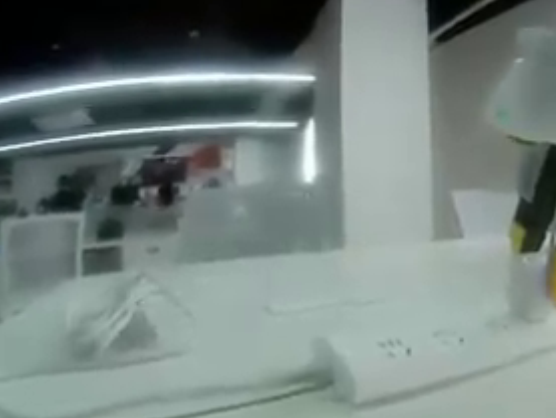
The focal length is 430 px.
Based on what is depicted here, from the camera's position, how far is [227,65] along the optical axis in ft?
14.302

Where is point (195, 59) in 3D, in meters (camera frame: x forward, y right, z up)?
(4.138, -0.911, 1.511)

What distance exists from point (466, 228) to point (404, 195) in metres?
1.498

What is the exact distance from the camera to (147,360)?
374 mm

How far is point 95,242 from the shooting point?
2.428 metres

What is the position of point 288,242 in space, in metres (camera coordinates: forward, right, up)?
(1.384, 0.032, -0.107)

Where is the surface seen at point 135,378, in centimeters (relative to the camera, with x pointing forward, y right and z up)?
(33.3, -13.0, -13.7)

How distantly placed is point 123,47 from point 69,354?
396.6 cm

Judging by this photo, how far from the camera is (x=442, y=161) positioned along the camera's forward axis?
146.17 inches

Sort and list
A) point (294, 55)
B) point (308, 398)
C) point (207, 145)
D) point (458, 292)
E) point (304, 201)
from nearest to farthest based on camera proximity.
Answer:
1. point (308, 398)
2. point (458, 292)
3. point (304, 201)
4. point (294, 55)
5. point (207, 145)

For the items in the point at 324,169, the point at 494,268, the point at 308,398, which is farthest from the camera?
the point at 324,169

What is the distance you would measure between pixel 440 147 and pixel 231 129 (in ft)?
7.296

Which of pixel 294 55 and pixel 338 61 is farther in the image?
pixel 294 55

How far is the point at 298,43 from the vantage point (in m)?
3.898

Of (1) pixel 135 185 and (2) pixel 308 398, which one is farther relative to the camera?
(1) pixel 135 185

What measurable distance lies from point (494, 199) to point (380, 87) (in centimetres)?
156.0

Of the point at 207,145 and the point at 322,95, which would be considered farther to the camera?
the point at 207,145

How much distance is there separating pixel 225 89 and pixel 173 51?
829 mm

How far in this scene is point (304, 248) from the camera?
1.380 meters

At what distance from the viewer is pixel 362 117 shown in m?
2.800

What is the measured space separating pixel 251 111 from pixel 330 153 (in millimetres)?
1875

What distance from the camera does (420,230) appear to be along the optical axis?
2882 mm

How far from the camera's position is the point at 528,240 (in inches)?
11.83
